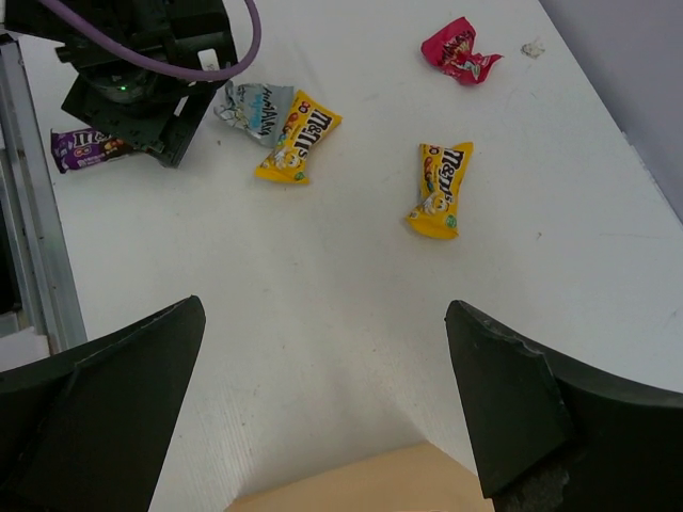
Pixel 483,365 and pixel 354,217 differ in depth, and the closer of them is pixel 483,365.
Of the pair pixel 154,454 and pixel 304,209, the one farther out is pixel 304,209.
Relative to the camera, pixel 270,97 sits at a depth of 536 millimetres.
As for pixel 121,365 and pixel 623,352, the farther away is pixel 623,352.
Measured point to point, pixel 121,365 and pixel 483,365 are 91 millimetres apart.
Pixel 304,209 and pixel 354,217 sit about 61 millimetres from each other.
